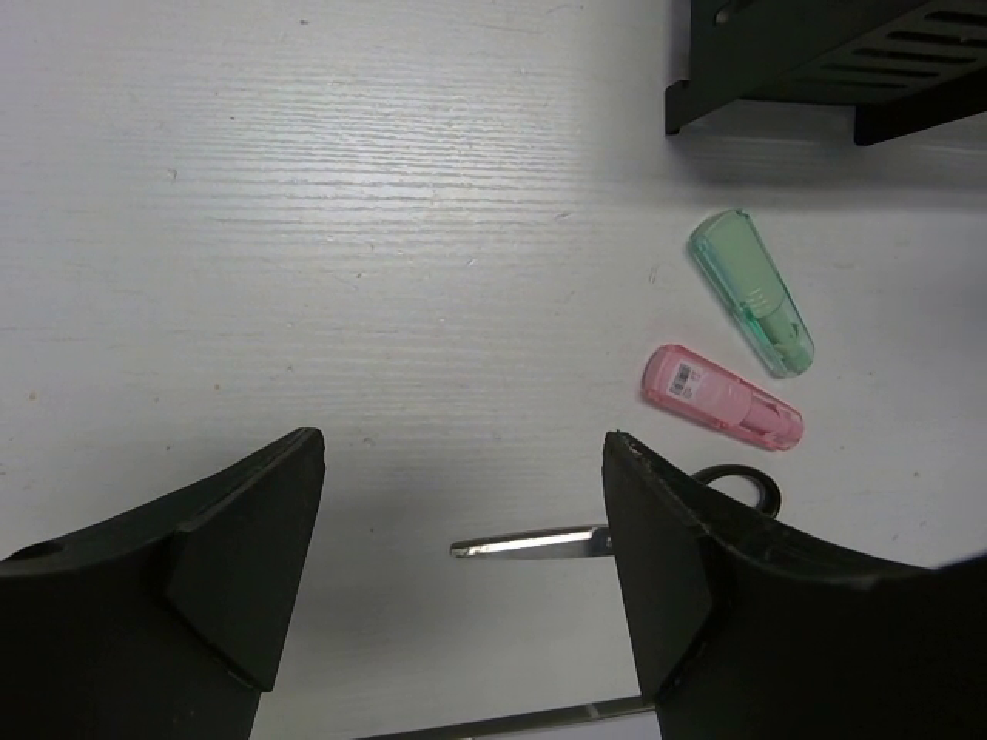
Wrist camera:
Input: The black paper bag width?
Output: This photo doesn't show any black paper bag.
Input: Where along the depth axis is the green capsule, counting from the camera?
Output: 26.6 centimeters
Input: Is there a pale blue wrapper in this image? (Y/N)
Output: N
